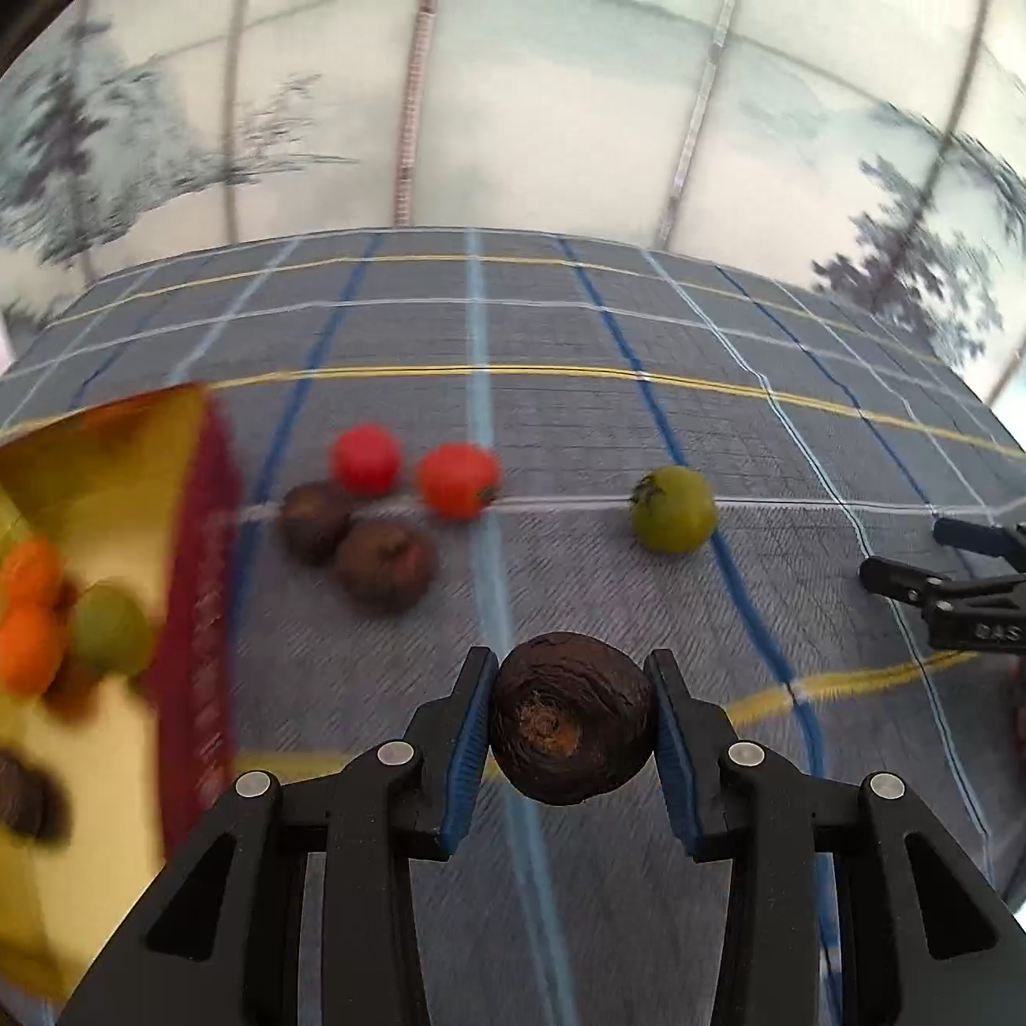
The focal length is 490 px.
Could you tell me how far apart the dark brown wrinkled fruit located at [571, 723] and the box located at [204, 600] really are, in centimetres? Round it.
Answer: Roughly 13 centimetres.
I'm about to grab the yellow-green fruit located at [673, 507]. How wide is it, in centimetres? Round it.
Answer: 4 centimetres
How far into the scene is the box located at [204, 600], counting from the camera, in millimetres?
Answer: 127 millimetres from the camera.
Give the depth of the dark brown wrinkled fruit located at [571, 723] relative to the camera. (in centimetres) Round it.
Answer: Estimated at 10 centimetres.
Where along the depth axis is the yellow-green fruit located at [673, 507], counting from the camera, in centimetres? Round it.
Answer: It's 19 centimetres away.
